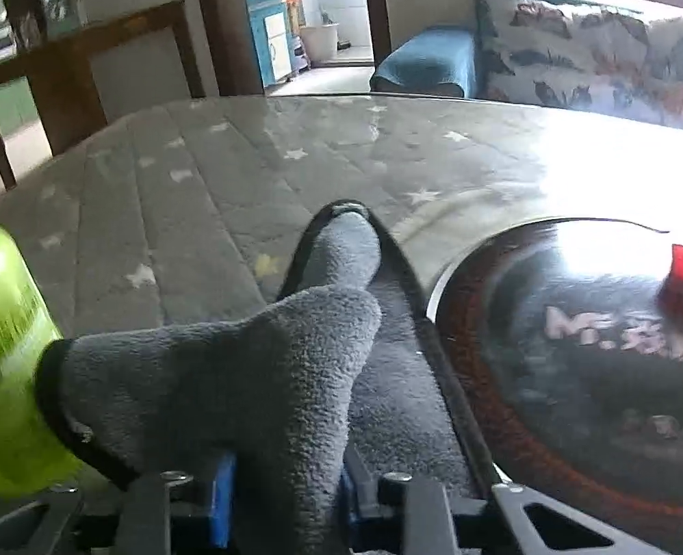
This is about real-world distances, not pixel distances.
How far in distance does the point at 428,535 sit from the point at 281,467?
43 millimetres

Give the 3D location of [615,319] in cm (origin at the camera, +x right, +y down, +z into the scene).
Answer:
(14.0, 1.8, 23.1)

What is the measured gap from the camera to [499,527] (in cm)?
7.4

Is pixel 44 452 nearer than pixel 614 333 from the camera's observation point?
Yes

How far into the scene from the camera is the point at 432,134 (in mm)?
435

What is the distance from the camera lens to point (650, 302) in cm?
23.9

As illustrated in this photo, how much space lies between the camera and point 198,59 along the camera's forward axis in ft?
7.509

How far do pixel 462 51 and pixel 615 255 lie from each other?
129.7 cm

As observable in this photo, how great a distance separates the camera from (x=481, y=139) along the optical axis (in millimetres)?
421

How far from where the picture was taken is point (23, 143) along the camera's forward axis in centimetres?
309.1

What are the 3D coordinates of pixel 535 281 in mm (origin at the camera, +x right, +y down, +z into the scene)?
(105, 0, 261)

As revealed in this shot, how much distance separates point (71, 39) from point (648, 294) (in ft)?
6.303

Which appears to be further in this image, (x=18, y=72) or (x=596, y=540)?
(x=18, y=72)

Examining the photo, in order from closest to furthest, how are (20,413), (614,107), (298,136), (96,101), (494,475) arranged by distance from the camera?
(20,413) < (494,475) < (298,136) < (614,107) < (96,101)

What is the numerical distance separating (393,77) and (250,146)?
2.870 feet

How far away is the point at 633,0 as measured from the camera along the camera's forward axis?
157.3 centimetres

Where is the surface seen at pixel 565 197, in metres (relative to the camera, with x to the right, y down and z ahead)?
(0.159, -0.059, 0.333)

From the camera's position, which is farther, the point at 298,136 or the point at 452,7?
the point at 452,7

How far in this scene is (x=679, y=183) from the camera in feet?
1.149

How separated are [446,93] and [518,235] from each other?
994 millimetres

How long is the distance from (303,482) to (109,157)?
0.493 metres

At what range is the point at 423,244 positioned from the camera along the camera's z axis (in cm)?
29.4

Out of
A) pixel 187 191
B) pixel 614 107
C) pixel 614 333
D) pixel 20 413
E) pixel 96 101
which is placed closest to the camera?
pixel 20 413
